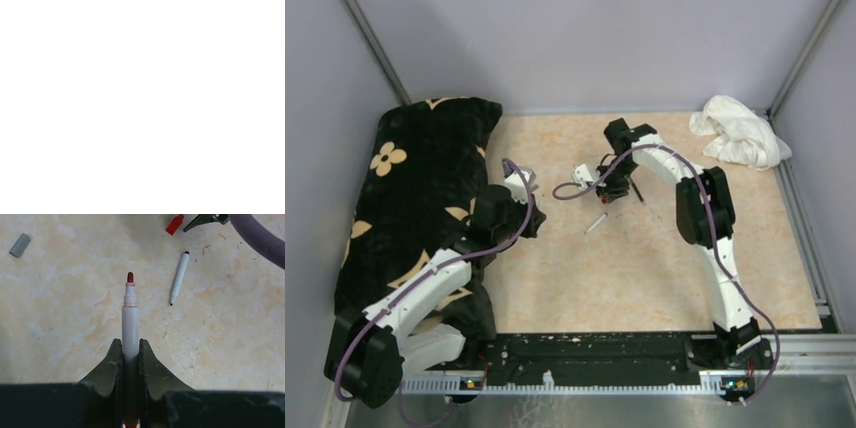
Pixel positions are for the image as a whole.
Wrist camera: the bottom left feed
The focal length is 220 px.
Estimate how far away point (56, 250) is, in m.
0.289
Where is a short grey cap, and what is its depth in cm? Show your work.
Pixel: (19, 244)
Edges: (13, 256), (28, 234)
Size in pixels = √((28 - 13)² + (256 - 234)²) = 27 px
Real size ≈ 3.4 cm
Distance = focal length · real size / size in pixels = 220 · 3.4 / 27 = 27.7 cm
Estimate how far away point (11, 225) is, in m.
0.283
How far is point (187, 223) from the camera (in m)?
0.336
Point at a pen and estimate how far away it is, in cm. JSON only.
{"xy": [131, 317], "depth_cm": 11.2}
